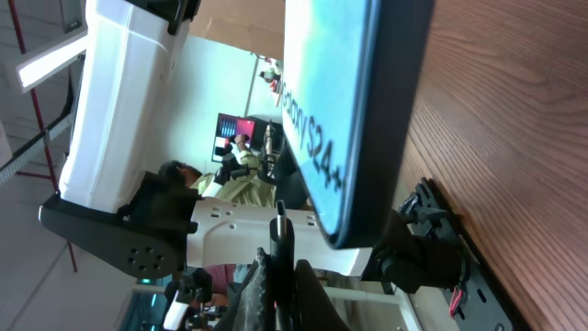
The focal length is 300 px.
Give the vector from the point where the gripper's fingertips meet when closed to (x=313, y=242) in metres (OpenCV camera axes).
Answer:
(0.024, 0.048, 0.221)

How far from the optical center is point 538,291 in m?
0.303

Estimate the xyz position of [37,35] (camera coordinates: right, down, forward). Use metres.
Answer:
(-2.915, -1.478, 3.389)

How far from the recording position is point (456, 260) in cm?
36.8

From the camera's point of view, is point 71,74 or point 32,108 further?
point 71,74

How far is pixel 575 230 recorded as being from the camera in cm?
28.4

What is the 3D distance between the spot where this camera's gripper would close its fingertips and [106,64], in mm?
206

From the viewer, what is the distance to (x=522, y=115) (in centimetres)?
36.1

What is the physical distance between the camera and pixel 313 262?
12.67 inches

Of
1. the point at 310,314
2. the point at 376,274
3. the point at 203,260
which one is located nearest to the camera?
the point at 310,314

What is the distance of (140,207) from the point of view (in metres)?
0.299

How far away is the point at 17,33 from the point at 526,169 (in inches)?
179.57

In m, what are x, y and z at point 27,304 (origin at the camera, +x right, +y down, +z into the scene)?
(-3.341, 1.775, 3.741)

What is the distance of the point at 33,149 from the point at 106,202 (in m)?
4.254

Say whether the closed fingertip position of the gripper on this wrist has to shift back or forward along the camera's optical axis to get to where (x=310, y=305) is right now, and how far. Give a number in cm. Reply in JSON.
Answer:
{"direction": "back", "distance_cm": 3.1}

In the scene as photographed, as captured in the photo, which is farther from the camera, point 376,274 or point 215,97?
point 215,97

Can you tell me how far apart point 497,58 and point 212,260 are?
45.9cm

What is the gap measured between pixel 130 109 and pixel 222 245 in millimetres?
157

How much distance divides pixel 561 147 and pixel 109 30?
0.428 metres

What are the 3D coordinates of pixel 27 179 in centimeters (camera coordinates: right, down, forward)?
(-334.2, 19.5, 373.2)

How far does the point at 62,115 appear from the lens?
3835mm

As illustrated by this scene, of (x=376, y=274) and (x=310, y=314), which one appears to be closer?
(x=310, y=314)

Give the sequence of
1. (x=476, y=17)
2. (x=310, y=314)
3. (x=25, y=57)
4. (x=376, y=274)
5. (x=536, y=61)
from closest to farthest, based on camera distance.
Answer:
(x=310, y=314)
(x=376, y=274)
(x=536, y=61)
(x=476, y=17)
(x=25, y=57)

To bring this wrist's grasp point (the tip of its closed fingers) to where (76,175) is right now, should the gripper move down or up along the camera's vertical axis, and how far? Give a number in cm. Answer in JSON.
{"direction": "up", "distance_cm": 2.6}

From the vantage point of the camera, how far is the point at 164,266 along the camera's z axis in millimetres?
290

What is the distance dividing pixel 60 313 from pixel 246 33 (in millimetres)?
4745

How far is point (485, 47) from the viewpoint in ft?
1.444
